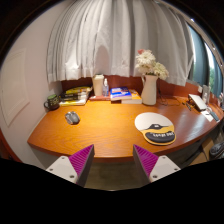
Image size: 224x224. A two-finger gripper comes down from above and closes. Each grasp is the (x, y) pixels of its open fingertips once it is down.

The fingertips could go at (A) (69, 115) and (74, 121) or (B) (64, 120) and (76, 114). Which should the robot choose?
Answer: B

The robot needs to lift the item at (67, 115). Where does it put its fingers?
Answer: [[66, 122], [78, 115]]

